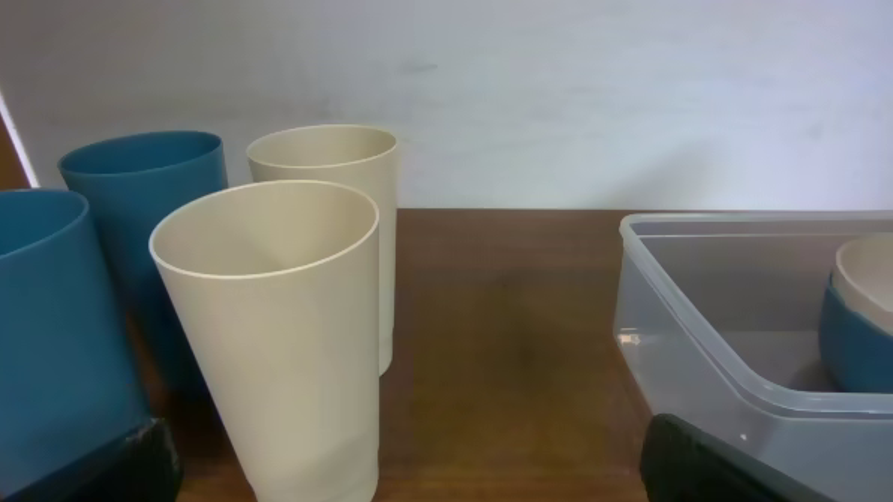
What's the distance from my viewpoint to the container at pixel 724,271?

The camera is 37.2 cm from the container at pixel 724,271.

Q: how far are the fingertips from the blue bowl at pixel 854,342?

33.7 cm.

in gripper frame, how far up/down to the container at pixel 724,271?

The up/down move of the end effector in its own frame that lines it up with the container at pixel 724,271 is 9.2 cm down.

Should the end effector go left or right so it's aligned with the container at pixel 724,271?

Right for the container at pixel 724,271.

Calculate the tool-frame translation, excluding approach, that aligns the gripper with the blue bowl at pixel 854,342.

To center the blue bowl at pixel 854,342 on the tool axis, the gripper moves 27.0 cm right and 9.7 cm down.

